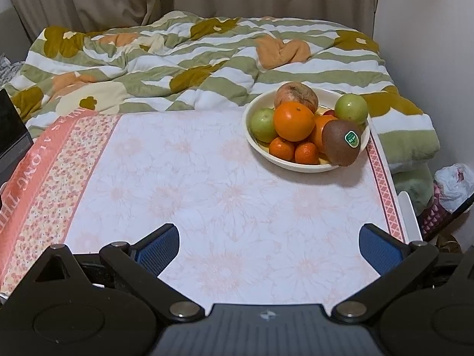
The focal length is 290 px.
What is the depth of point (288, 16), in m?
1.452
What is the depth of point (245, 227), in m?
0.350
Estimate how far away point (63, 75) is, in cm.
90.5
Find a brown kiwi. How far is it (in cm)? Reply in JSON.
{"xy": [340, 135], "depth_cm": 35.4}
